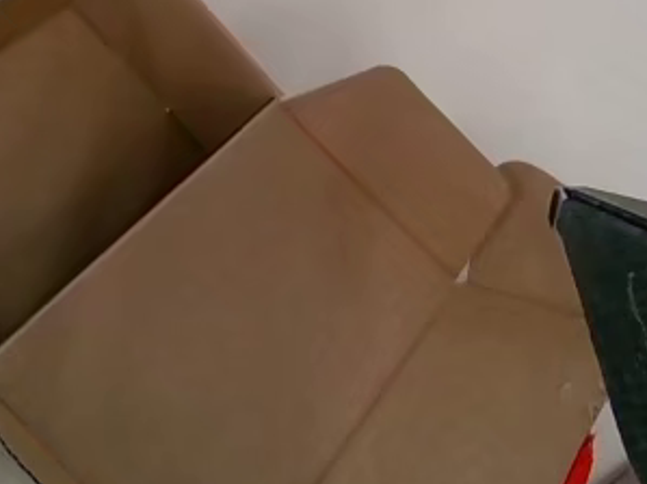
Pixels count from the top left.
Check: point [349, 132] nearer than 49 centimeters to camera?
yes
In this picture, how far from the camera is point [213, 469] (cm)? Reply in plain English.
The estimated depth of point [213, 469] from the camera is 21.8 centimeters.
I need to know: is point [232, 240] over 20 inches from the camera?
no
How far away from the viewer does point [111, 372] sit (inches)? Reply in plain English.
From where the picture was taken, point [111, 372] is about 8.3 inches away.
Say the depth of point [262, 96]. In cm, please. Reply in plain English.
The estimated depth of point [262, 96] from the camera is 28.4 centimeters.
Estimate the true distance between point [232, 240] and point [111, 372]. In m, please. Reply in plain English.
Taking depth into account, point [232, 240] and point [111, 372] are 0.053 meters apart.
